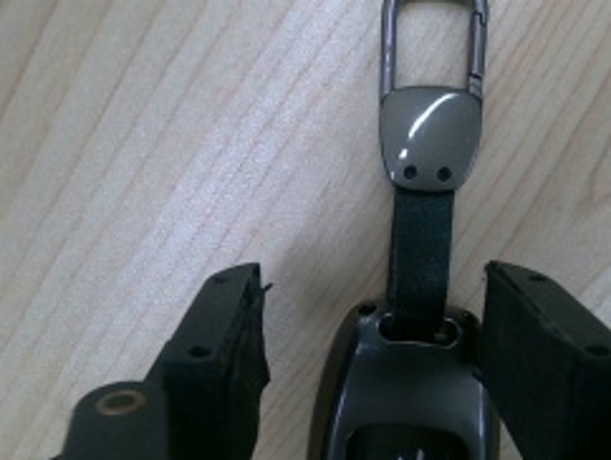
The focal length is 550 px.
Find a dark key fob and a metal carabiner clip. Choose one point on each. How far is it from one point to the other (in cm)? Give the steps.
Dark key fob: pixel (402, 458), depth ≈ 11.7 cm
Metal carabiner clip: pixel (430, 115), depth ≈ 11.0 cm
Difference across the image ≈ 7.1 cm
Depth difference = 11.7 - 11.0 = 0.7 cm
Distance = √(difference across the image² + depth difference²) = √(7.1² + 0.7²) = 7.1 cm
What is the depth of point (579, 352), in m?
0.07
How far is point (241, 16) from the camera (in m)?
0.12
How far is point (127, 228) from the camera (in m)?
0.13
